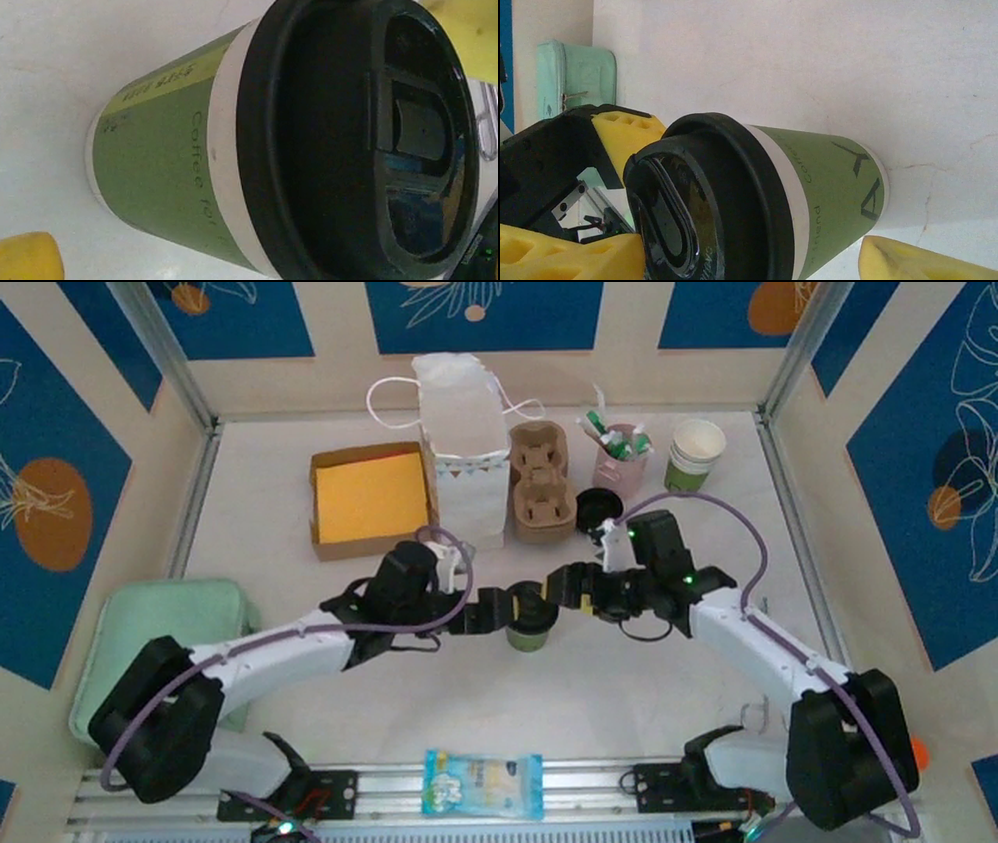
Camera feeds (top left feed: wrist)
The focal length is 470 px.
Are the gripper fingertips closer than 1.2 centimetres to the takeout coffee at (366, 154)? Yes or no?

No

